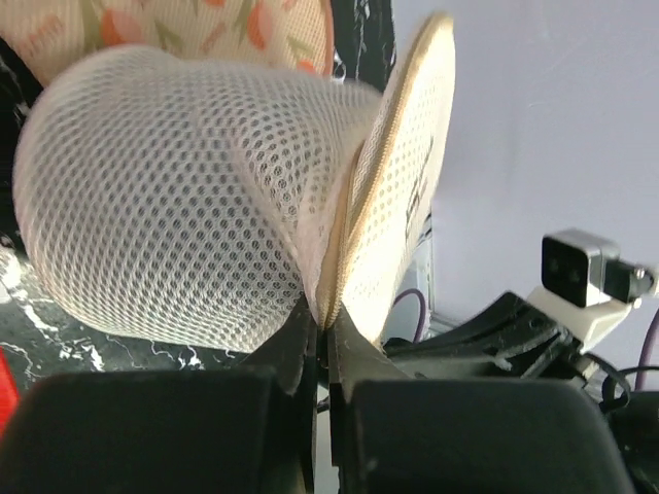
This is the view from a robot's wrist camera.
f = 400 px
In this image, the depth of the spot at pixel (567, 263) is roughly twenty-five centimetres.
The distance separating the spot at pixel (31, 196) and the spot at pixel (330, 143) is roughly twelve centimetres.
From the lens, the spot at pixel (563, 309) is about twenty-six centimetres away.
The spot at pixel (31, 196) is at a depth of fifteen centimetres.
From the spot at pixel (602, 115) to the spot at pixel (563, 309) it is thirty centimetres.
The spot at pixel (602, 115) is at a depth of forty-three centimetres.
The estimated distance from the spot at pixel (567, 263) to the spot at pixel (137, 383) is twenty-eight centimetres.
